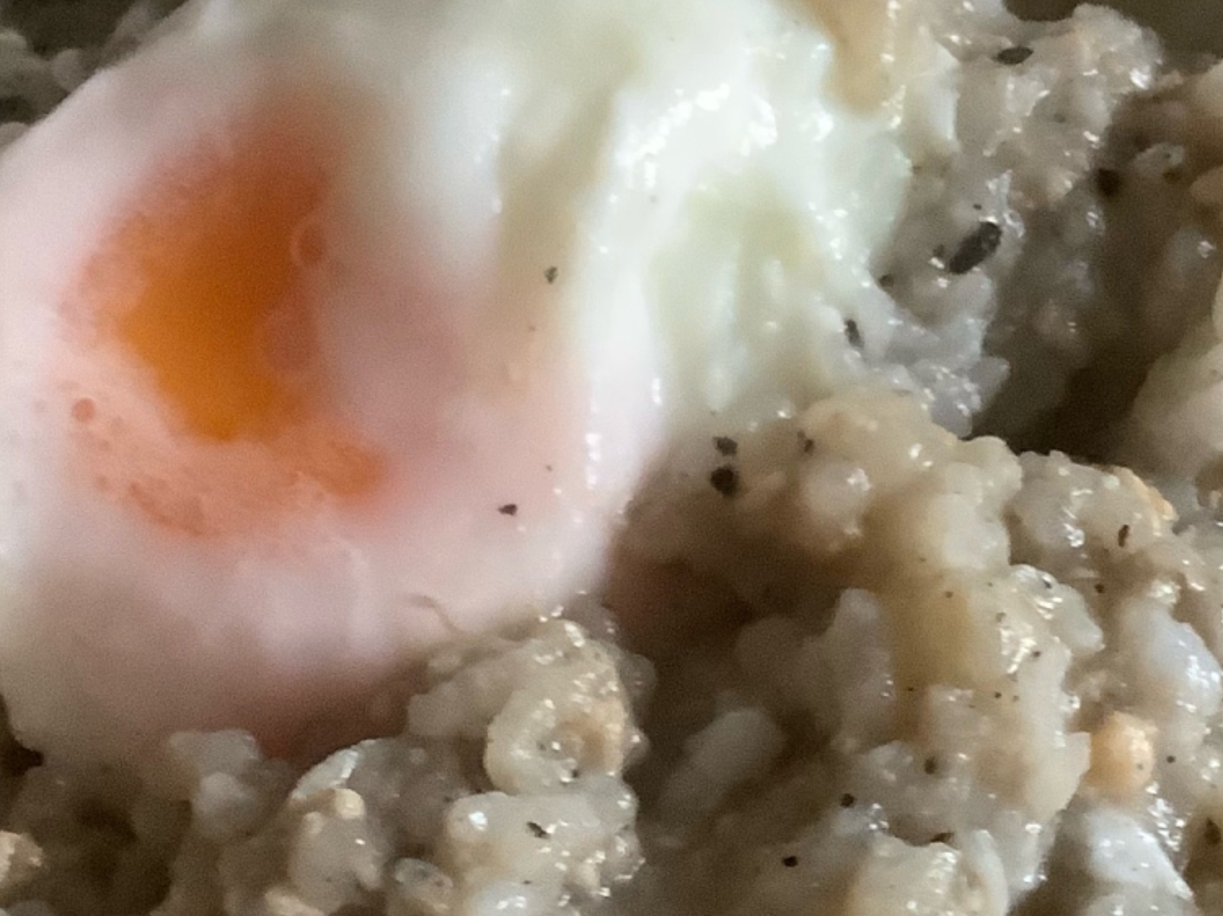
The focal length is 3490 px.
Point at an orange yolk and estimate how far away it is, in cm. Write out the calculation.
Pixel: (219, 339)
Edges: (206, 535), (232, 131)
Size in the image = √((232 − 206)² + (535 − 131)²) = 405 px
Real size ≈ 2.7 cm
Depth = focal length × real size ÷ size in the image = 3490 × 2.7 ÷ 405 = 23.3 cm
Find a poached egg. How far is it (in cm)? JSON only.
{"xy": [323, 313], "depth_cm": 22.8}
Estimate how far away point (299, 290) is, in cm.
22.8
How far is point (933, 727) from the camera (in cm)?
21.5
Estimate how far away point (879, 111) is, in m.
0.237
